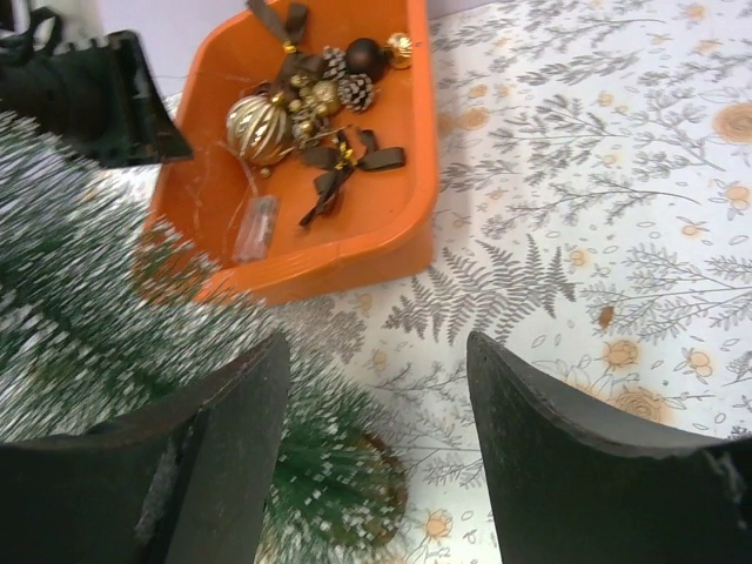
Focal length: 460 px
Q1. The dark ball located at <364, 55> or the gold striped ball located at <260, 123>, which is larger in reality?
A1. the gold striped ball

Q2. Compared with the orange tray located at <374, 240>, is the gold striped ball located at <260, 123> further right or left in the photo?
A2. left

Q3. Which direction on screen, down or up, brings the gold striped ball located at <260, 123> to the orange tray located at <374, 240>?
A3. down

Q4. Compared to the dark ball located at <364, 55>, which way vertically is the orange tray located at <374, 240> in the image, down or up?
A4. down

